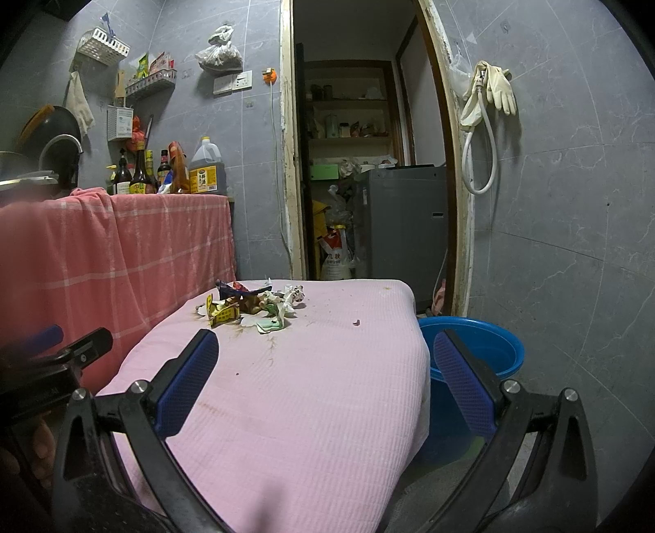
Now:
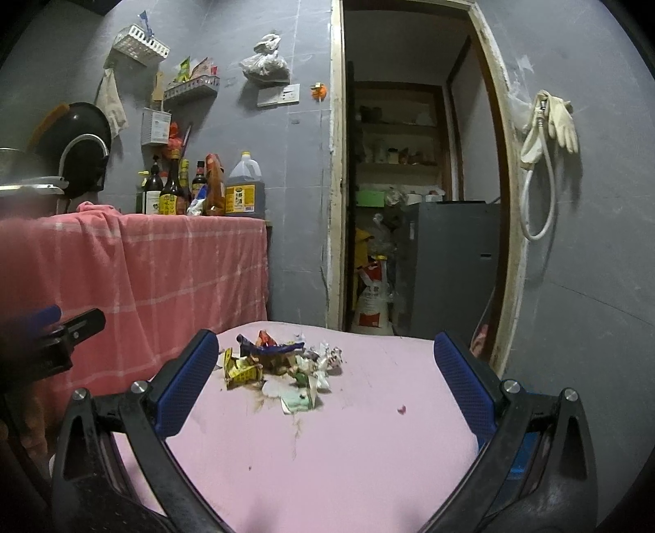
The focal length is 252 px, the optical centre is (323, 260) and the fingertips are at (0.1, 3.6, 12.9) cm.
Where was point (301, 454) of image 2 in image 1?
[277, 359]
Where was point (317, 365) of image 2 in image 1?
[283, 300]
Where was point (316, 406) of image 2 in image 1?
[285, 326]
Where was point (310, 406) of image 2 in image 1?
[281, 326]
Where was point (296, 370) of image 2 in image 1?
[266, 301]
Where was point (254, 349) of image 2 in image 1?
[230, 291]
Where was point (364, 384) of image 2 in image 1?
[324, 311]
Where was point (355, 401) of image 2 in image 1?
[317, 320]
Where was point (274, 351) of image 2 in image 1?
[247, 292]
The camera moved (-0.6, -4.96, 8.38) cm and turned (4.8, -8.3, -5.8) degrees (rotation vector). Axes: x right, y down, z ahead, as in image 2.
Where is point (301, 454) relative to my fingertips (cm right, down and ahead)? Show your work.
Same point in image 1: (277, 359)
Lens distortion: too large to triangulate
Depth ≈ 18.7 cm
Right of the camera ≈ -2.1 cm
Down from the camera ≈ 18.4 cm
From the fingertips = (right, down, depth) − fingertips = (-2.1, 18.4, 18.7) − (0.1, 3.6, 12.9) = (-2.2, 14.8, 5.8) cm
Between the fingers? no
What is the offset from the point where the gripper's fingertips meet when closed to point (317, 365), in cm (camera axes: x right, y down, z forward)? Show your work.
Same point in image 1: (283, 300)
Lens distortion: too large to triangulate
Depth ≈ 33.9 cm
Right of the camera ≈ -0.9 cm
Down from the camera ≈ 15.0 cm
From the fingertips = (right, down, depth) − fingertips = (-0.9, 15.0, 33.9) − (0.1, 3.6, 12.9) = (-1.0, 11.4, 21.0) cm
Between the fingers? no
